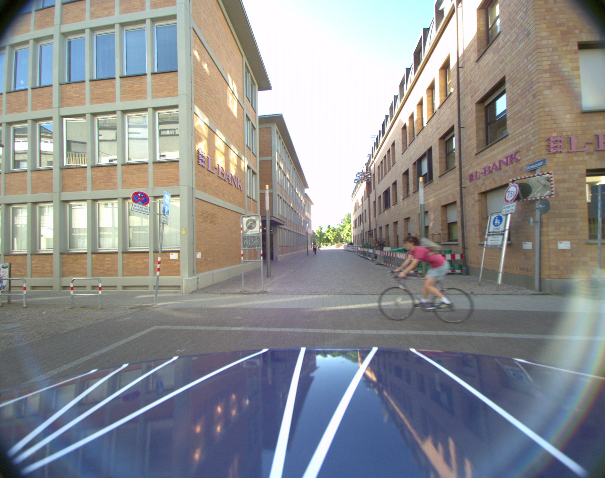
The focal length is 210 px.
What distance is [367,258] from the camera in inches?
792

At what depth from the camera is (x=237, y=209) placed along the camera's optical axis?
11658 mm

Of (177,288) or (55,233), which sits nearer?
(177,288)

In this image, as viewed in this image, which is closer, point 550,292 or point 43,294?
point 550,292

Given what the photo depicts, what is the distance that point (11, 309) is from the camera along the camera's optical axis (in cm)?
642

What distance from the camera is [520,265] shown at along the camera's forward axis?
6.92m

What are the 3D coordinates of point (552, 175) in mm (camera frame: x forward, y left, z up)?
(6097, -7131, 1899)

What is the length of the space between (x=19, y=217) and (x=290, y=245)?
21.6m

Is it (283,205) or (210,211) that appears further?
(283,205)

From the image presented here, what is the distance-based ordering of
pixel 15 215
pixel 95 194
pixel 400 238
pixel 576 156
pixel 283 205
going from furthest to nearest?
pixel 283 205, pixel 400 238, pixel 15 215, pixel 95 194, pixel 576 156

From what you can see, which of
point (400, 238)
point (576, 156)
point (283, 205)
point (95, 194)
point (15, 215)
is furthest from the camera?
point (283, 205)

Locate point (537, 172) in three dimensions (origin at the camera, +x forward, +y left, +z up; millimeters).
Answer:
(6124, -6747, 1970)

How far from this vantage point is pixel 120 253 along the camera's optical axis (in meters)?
7.71

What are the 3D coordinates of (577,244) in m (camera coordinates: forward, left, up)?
(6.02, -7.75, -0.08)

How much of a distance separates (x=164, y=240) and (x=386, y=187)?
70.2 feet

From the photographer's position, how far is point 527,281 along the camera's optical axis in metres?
6.68

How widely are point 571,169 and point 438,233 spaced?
627 cm

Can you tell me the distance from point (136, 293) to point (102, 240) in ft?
7.97

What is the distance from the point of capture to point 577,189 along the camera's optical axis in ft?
19.8

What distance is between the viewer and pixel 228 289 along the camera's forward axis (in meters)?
8.29

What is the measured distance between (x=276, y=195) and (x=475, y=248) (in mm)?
15732

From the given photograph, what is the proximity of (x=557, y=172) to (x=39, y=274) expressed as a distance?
1774 centimetres

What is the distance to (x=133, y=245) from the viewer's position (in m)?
7.78
